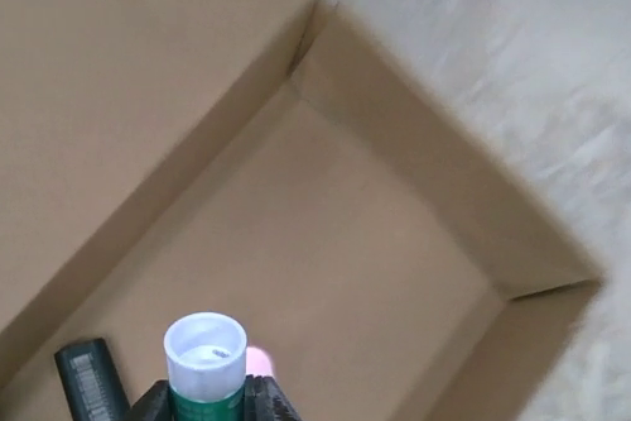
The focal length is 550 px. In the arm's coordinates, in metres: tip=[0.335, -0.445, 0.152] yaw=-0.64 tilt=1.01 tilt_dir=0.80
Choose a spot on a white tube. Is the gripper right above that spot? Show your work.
White tube: pixel (206, 360)
Spot straight below the gripper: (217, 383)
Offset right in the picture ≈ -0.006 m
Offset up in the picture ≈ 0.005 m
Picture right, in the arm's axes = (cos(yaw), sin(yaw)) = (cos(-0.64), sin(-0.64)) = (0.802, -0.597)
Picture up, in the arm's axes = (-sin(yaw), cos(yaw)) = (0.597, 0.802)
Move = offset right * picture right + offset up * picture up = -0.006 * (0.802, -0.597) + 0.005 * (0.597, 0.802) = (-0.002, 0.008) m
Target = tip + move = (0.335, -0.445) + (-0.002, 0.008) = (0.333, -0.437) m
Length of the move = sqrt((-0.002)^2 + 0.008^2) = 0.008 m
Lined up (within 0.02 m)? 0.008 < 0.02, so yes
